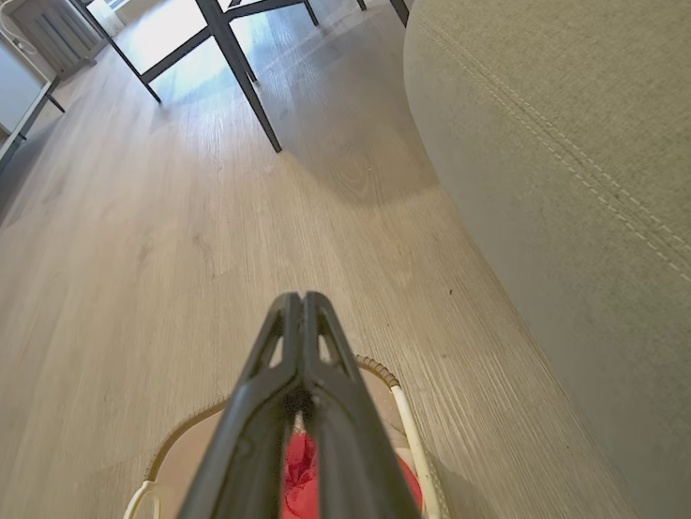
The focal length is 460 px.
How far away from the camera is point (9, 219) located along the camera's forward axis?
1.78 metres

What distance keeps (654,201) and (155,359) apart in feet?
2.65

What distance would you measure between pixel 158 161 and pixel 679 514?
4.694 ft

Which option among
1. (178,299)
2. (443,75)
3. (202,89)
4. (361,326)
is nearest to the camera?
(443,75)

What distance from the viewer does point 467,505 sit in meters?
0.49

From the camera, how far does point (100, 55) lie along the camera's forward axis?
308.0 cm

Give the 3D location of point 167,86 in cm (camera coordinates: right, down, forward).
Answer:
(-76.1, -73.9, 186.4)

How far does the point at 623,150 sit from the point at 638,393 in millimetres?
129

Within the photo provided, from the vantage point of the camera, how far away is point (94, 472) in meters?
0.73

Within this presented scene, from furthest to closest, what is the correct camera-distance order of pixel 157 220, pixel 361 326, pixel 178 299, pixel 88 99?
pixel 88 99 > pixel 157 220 > pixel 178 299 > pixel 361 326

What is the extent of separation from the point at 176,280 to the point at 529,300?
2.490 feet

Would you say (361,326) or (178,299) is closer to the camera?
(361,326)

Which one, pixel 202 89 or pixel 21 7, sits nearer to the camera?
pixel 202 89

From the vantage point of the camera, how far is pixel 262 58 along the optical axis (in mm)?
1515

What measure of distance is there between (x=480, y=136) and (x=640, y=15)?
114mm

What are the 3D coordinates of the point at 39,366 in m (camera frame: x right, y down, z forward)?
(-0.698, 0.246, 1.000)

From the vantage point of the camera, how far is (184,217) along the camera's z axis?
3.625 ft

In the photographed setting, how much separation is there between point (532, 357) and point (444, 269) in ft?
0.55

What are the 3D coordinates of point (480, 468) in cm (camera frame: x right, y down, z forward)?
(13.8, 21.5, 50.6)

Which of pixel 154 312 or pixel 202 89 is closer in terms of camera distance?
pixel 154 312

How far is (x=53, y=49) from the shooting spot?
2966 mm

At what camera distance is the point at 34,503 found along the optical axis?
2.468ft

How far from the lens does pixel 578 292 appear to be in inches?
11.11
